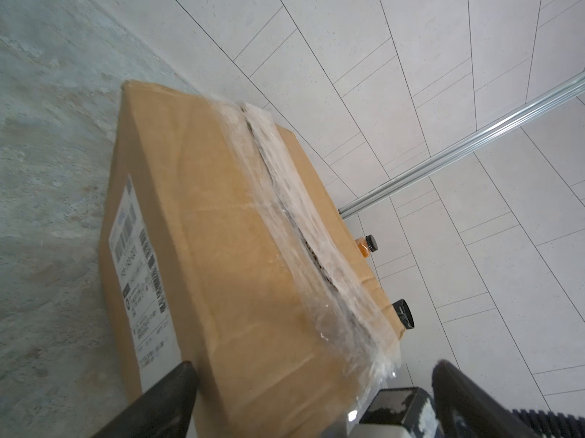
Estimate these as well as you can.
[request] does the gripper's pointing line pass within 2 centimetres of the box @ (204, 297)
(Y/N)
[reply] N
